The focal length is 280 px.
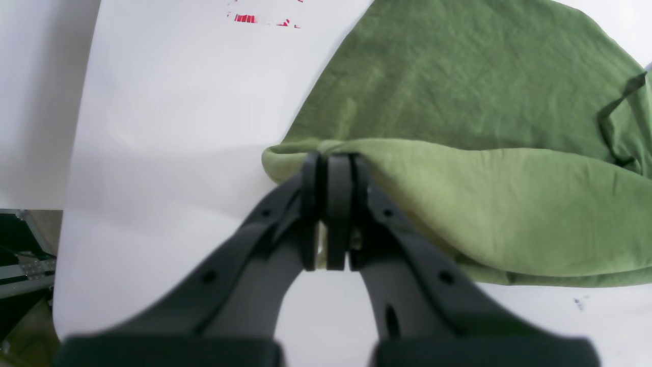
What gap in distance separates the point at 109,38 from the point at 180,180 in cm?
18.0

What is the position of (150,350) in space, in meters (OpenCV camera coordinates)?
(-0.026, 0.023, 0.039)

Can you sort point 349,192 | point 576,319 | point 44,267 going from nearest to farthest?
point 349,192, point 576,319, point 44,267

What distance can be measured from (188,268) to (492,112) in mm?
345

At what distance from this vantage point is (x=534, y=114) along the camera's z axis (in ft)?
0.930

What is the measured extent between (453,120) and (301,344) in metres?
0.268

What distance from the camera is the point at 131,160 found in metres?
0.285

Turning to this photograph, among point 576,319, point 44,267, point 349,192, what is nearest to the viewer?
point 349,192

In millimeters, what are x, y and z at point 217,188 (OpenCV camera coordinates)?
(-115, 2, 279)

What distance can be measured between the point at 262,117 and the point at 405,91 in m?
0.150

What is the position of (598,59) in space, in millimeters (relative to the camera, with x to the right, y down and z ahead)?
(283, -134, 287)

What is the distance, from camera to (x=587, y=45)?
289 mm

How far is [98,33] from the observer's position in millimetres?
300

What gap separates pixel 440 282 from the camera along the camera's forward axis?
61 mm

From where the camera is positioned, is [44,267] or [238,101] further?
[44,267]

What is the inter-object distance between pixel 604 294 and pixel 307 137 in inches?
12.97

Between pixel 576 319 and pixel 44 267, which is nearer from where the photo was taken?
pixel 576 319

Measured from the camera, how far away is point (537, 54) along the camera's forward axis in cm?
29.0

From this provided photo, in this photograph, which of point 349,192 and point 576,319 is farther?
point 576,319

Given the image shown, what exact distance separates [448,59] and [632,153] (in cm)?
20.6

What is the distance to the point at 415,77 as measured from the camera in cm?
28.8

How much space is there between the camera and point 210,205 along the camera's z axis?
0.278m

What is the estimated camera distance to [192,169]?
282mm
